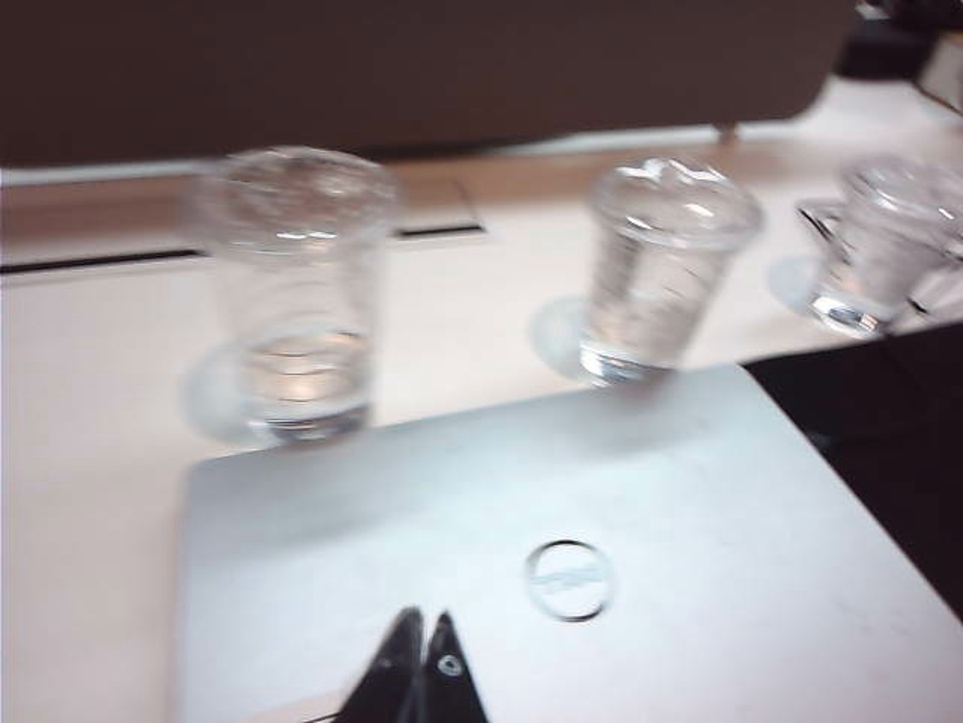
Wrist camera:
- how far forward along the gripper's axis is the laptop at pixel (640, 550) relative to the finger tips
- about 175 mm
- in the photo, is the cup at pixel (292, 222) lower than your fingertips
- no
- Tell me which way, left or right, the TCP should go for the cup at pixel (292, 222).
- left
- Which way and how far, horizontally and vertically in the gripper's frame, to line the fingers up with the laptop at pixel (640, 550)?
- 76 mm right and 154 mm down
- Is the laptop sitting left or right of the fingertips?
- right
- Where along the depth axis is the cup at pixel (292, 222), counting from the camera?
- about 289 mm
